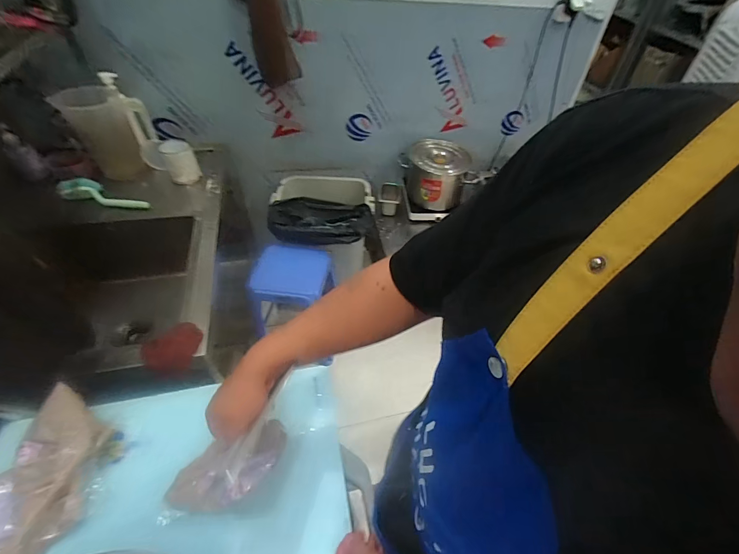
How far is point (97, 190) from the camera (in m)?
1.080
